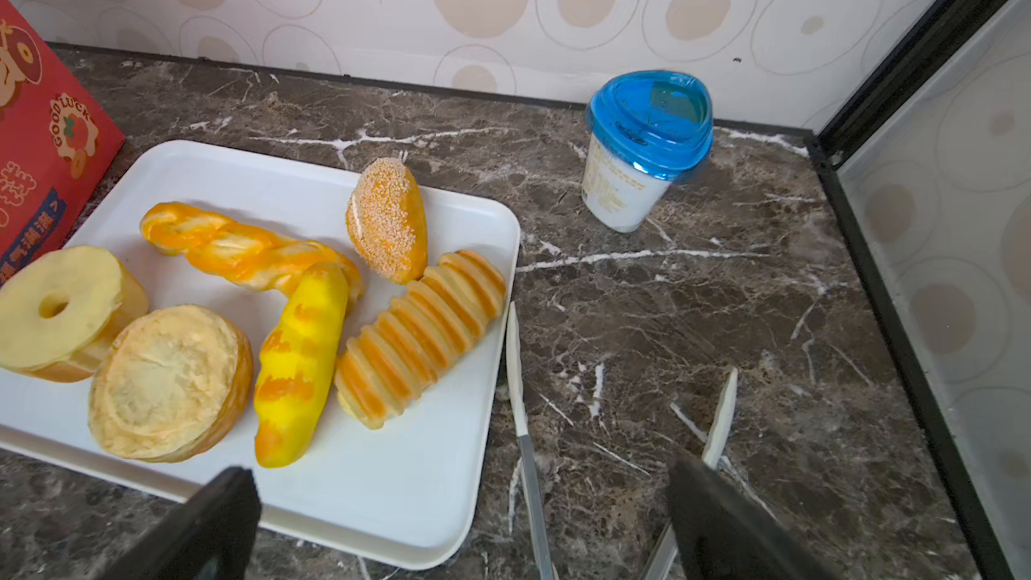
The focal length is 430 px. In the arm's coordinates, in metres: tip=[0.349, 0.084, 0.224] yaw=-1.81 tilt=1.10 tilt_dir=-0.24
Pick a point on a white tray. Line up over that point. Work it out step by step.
White tray: at (377, 495)
Going straight down, the gripper lands at: (457, 541)
Error right in the picture ≈ -0.052 m
Error up in the picture ≈ 0.024 m
Picture right, in the arm's axes = (cos(yaw), sin(yaw)) = (cos(-1.81), sin(-1.81)) = (-0.237, -0.972)
Picture up, in the arm's axes = (-sin(yaw), cos(yaw)) = (0.972, -0.237)
Move = error right · picture right + error up · picture up = -0.052 · (-0.237, -0.972) + 0.024 · (0.972, -0.237) = (0.036, 0.045) m
Target = tip + move = (0.349, 0.084) + (0.036, 0.045) = (0.385, 0.129) m
Distance to move = √(0.036² + 0.045²) = 0.058 m
Lined up already (within 0.02 m)? 0.058 ≥ 0.02, so no
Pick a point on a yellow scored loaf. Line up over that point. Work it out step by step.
Yellow scored loaf: at (433, 323)
Going straight down, the gripper lands at: (457, 541)
Error right in the picture ≈ -0.017 m
Error up in the picture ≈ 0.120 m
Picture right, in the arm's axes = (cos(yaw), sin(yaw)) = (cos(-1.81), sin(-1.81)) = (-0.237, -0.972)
Picture up, in the arm's axes = (-sin(yaw), cos(yaw)) = (0.972, -0.237)
Move = error right · picture right + error up · picture up = -0.017 · (-0.237, -0.972) + 0.120 · (0.972, -0.237) = (0.121, -0.012) m
Target = tip + move = (0.349, 0.084) + (0.121, -0.012) = (0.470, 0.072) m
Distance to move = √(0.121² + (-0.012)²) = 0.122 m
Lined up already (within 0.02 m)? 0.122 ≥ 0.02, so no
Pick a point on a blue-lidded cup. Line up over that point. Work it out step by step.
Blue-lidded cup: at (649, 111)
Going straight down, the gripper lands at: (457, 541)
Error right in the picture ≈ 0.146 m
Error up in the picture ≈ 0.252 m
Picture right, in the arm's axes = (cos(yaw), sin(yaw)) = (cos(-1.81), sin(-1.81)) = (-0.237, -0.972)
Picture up, in the arm's axes = (-sin(yaw), cos(yaw)) = (0.972, -0.237)
Move = error right · picture right + error up · picture up = 0.146 · (-0.237, -0.972) + 0.252 · (0.972, -0.237) = (0.210, -0.202) m
Target = tip + move = (0.349, 0.084) + (0.210, -0.202) = (0.559, -0.118) m
Distance to move = √(0.210² + (-0.202)²) = 0.291 m
Lined up already (within 0.02 m)? 0.291 ≥ 0.02, so no
